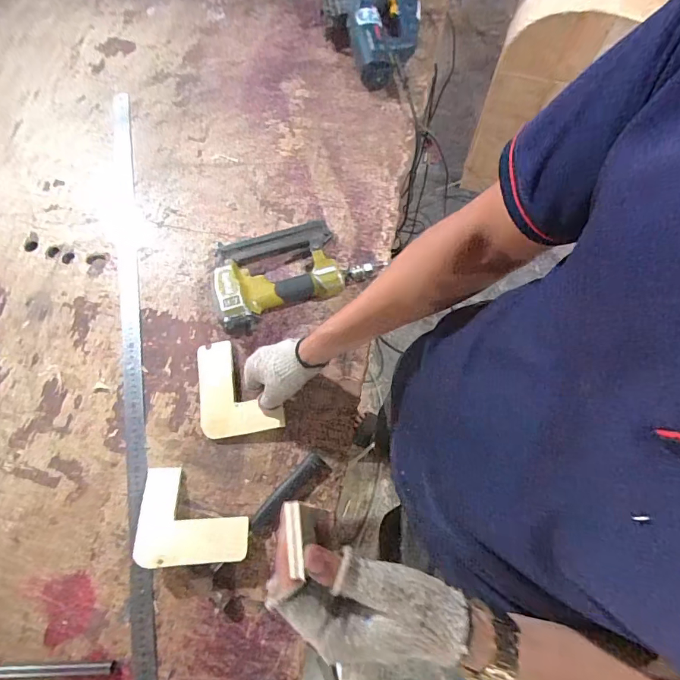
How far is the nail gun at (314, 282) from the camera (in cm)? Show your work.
Edge pixels: (225, 331), (386, 262)
True span ≈ 28.2 cm
Span in pixels = √((386 − 225)² + (331 − 262)²) = 175 px
Focal length ≈ 430 px
Distance = focal length × true span ÷ span in pixels = 430 × 28.2 ÷ 175 = 69.3 cm
